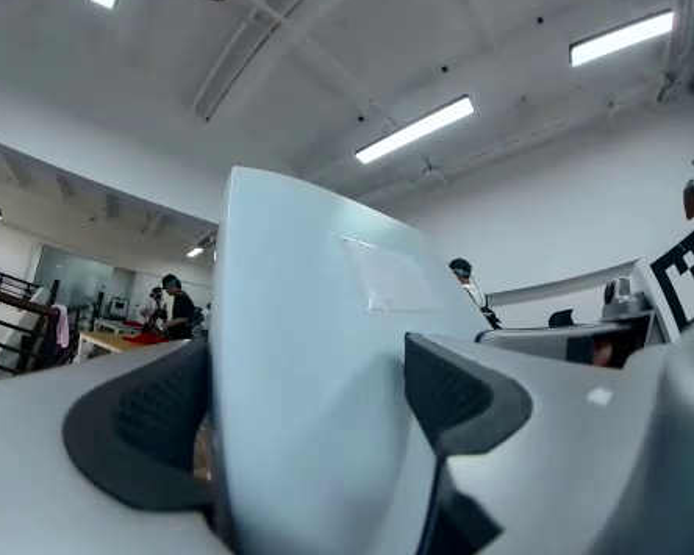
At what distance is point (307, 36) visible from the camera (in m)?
1.146

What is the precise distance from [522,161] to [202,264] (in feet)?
23.712

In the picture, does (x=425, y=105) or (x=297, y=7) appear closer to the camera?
(x=297, y=7)

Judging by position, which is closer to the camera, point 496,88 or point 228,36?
point 228,36

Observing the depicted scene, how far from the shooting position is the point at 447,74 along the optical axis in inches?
73.27

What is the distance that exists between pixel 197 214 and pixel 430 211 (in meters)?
3.184

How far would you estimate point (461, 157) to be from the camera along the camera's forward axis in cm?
312.4

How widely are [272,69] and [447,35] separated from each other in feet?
5.960

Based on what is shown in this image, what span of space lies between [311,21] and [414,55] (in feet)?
3.560

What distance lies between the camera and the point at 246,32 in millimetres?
1298

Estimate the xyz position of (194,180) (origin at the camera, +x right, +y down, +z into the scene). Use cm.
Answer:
(-167.2, -101.8, 210.3)

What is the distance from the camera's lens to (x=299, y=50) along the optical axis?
1585mm

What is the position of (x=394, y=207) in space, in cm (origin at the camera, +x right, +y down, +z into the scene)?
(82.2, -115.8, 384.0)

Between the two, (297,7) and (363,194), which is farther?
(363,194)

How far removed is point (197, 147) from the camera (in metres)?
2.108

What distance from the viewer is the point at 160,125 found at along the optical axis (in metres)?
1.731

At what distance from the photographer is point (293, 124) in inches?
100.02

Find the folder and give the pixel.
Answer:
[305, 347]
